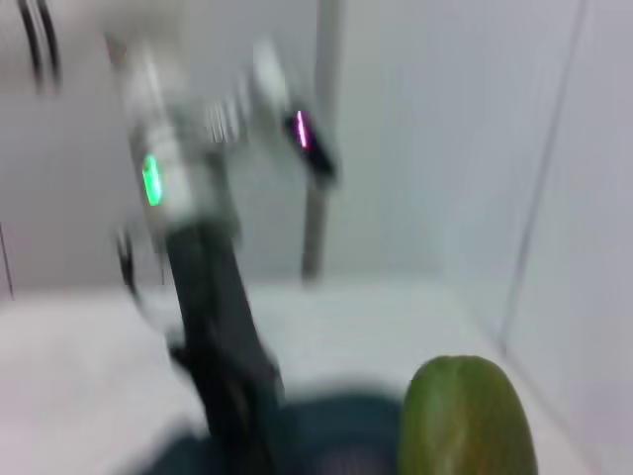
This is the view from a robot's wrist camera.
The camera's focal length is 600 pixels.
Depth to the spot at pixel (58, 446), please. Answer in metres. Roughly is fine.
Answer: 0.56
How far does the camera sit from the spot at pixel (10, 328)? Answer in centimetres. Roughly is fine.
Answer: 68
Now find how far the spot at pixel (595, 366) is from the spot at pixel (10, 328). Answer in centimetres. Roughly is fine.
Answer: 61
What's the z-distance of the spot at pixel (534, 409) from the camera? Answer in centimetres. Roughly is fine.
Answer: 63
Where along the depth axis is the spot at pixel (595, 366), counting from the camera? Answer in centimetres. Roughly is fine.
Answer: 53
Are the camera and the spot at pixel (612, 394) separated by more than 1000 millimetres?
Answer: No.
